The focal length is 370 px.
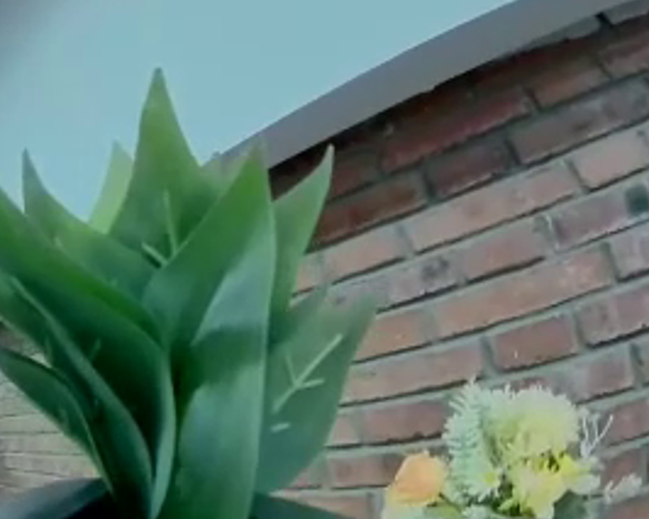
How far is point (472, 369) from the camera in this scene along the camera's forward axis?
1.627ft

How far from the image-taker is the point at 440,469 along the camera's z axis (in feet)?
0.828

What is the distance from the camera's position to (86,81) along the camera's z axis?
2.151 feet

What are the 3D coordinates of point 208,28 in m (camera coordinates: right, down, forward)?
(-0.156, -0.391, 0.557)

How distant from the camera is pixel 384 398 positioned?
520 millimetres

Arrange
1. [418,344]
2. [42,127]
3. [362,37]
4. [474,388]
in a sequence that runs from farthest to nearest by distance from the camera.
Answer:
[42,127]
[418,344]
[362,37]
[474,388]

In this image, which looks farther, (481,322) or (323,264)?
(323,264)

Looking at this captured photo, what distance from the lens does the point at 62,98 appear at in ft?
2.238

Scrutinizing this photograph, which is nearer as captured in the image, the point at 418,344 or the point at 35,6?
the point at 418,344

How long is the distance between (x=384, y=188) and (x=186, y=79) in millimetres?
349

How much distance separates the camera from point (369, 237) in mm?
567

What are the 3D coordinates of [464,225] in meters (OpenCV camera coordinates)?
(0.187, -0.046, 0.531)

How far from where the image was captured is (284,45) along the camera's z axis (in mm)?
504

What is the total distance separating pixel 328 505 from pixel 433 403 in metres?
0.211

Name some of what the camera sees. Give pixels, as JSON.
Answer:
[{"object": "leaves", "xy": [167, 347]}]

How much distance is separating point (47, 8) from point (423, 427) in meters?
1.397

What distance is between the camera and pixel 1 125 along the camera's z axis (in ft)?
2.594

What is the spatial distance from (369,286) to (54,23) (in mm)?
1074
